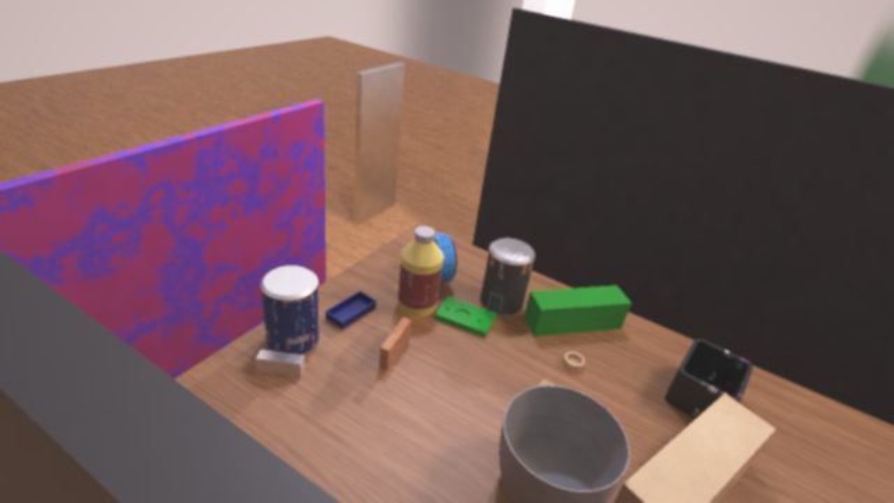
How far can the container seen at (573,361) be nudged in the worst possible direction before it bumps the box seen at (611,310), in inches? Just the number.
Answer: 2
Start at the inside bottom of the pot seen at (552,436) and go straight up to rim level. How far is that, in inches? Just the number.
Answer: 4
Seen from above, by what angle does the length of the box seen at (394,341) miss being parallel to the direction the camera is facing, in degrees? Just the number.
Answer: 17
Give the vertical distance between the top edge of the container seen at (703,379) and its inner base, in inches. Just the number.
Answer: 2
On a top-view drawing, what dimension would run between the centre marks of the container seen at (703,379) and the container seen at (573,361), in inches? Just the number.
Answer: 7
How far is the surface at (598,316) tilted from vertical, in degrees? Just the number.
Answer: 0
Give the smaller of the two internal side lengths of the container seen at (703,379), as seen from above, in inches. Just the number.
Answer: 3
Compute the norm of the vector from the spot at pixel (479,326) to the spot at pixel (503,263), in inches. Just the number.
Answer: 4
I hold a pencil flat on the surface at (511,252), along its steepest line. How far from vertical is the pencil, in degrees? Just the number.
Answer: 89
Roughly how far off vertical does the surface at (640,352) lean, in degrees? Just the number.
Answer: 90
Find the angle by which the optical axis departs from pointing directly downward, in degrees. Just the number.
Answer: 57
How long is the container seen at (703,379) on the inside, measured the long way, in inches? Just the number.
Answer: 3
